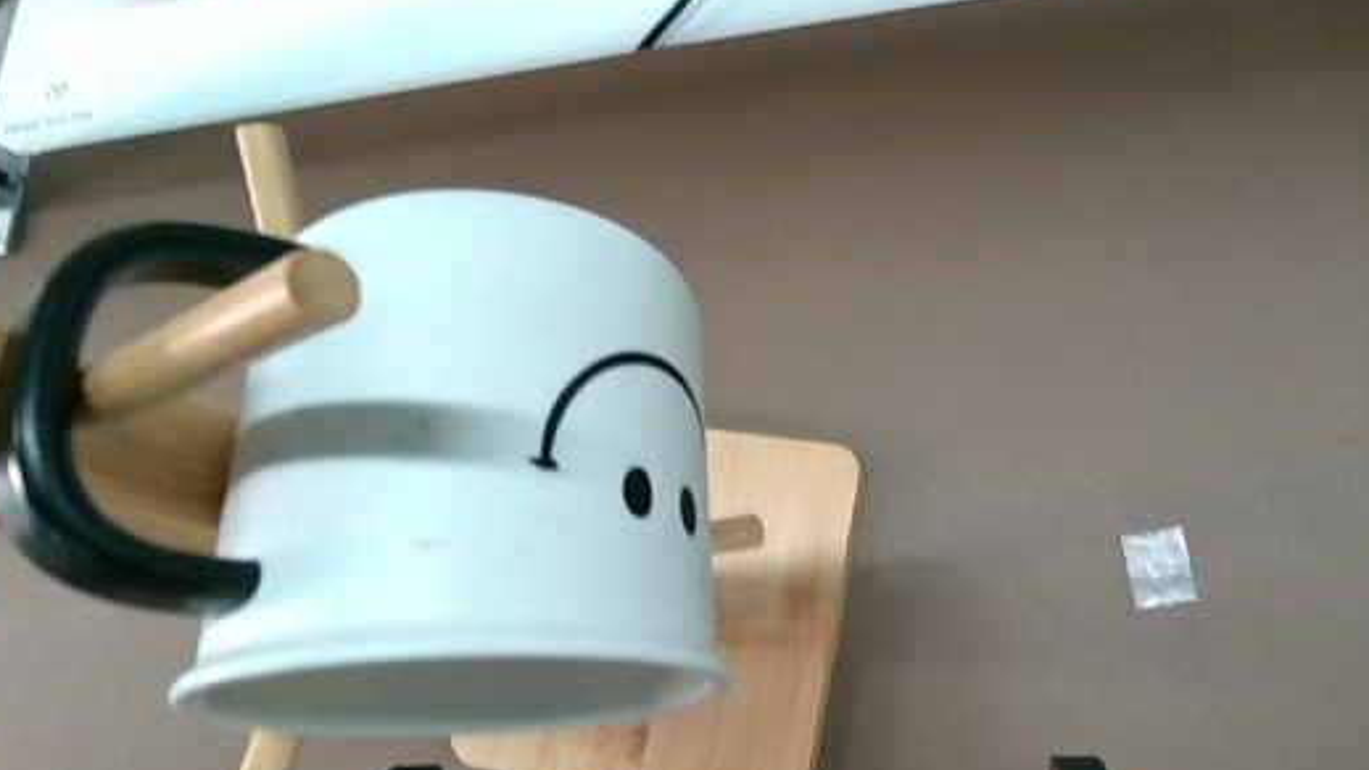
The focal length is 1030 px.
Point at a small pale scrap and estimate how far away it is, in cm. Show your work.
Pixel: (1159, 557)
Endpoints: (1152, 532), (1166, 604)
Apparent size = sqrt((1166 - 1152)**2 + (604 - 532)**2) = 73 px
Physical size ~ 2.9 cm
Distance from the camera = focal length * physical size / apparent size = 1030 * 2.9 / 73 = 40.9 cm
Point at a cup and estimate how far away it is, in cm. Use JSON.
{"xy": [468, 526], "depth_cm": 15.6}
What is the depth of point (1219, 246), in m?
0.439
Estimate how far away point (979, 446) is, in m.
0.437
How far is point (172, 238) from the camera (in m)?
0.163
